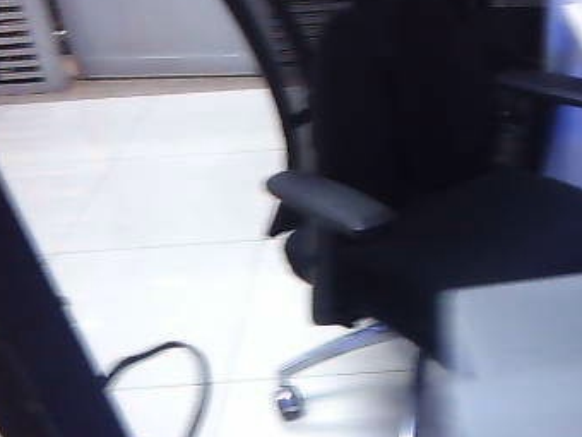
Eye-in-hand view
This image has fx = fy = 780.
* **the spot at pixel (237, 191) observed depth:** 2287 millimetres
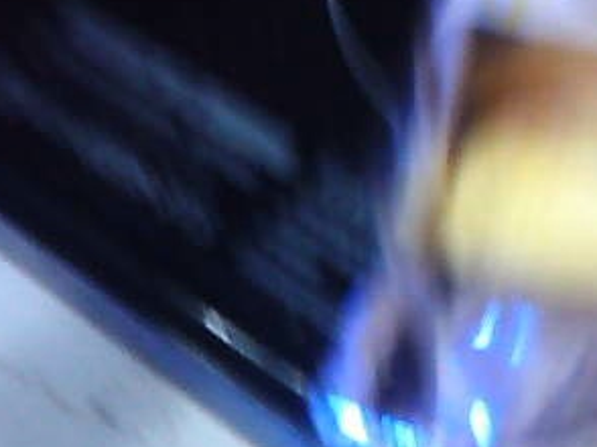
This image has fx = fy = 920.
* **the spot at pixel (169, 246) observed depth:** 177 millimetres
